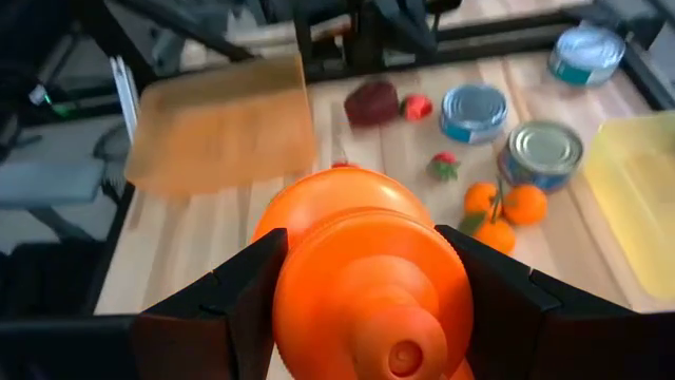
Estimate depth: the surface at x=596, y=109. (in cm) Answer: 45.9cm
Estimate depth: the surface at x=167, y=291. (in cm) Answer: 42.0cm
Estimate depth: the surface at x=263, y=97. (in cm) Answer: 57.6cm
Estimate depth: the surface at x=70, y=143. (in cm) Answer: 194.7cm
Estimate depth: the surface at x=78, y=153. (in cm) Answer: 188.4cm
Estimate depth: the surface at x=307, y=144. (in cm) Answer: 50.5cm
